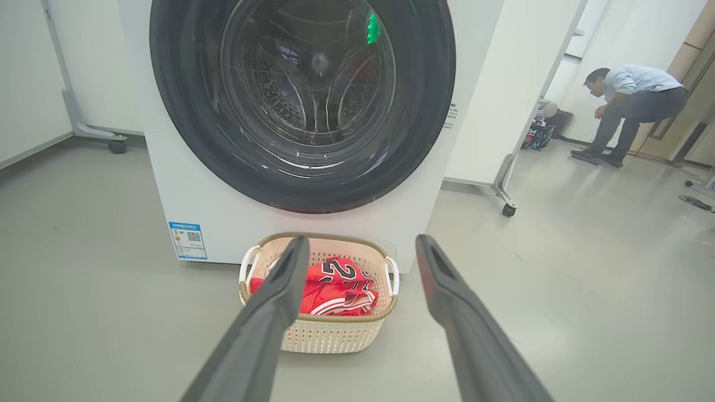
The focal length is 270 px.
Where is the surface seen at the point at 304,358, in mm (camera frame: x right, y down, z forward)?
(-111, 291, 544)

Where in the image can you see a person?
(632, 105)

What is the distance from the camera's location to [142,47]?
1.384 feet

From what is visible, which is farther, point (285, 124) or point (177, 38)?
point (285, 124)

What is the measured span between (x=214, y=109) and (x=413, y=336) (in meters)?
0.653

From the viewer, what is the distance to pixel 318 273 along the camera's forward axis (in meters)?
0.578

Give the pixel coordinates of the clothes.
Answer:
(335, 285)

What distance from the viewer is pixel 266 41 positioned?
489 millimetres

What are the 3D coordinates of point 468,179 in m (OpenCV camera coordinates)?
(0.540, -0.170, 1.360)

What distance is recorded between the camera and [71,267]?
54.1 centimetres

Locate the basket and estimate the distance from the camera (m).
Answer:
[329,335], 0.507 m

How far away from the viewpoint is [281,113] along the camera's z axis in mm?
545

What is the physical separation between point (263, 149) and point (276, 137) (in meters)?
0.037

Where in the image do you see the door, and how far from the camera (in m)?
[305, 95], 0.545 m

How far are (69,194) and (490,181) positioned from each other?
63.42 inches

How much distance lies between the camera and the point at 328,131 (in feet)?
1.883

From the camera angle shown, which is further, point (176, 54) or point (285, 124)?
point (285, 124)

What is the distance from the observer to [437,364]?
620 mm

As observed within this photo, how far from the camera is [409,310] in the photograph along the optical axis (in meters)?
0.728

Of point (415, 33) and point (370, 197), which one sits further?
point (370, 197)

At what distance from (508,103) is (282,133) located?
1073 millimetres
